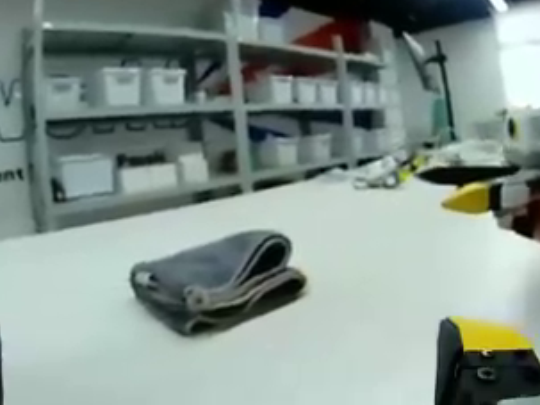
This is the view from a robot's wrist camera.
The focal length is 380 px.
* **the spot at pixel (x=70, y=166)-the grey towel at (x=216, y=277) closer to camera:** the grey towel at (x=216, y=277)
* **the spot at pixel (x=410, y=295) z distance from camera:** 0.447 m
* **the spot at pixel (x=211, y=259) camera distance:** 0.500 m
* **measured depth of the spot at pixel (x=6, y=148):** 2.142 m
* **depth to the spot at pixel (x=216, y=370):** 0.329 m
* **closest to lens, the spot at pixel (x=319, y=220) or the spot at pixel (x=407, y=300):** the spot at pixel (x=407, y=300)
* **3D dist the grey towel at (x=216, y=277) to the spot at pixel (x=407, y=300):** 0.235 m
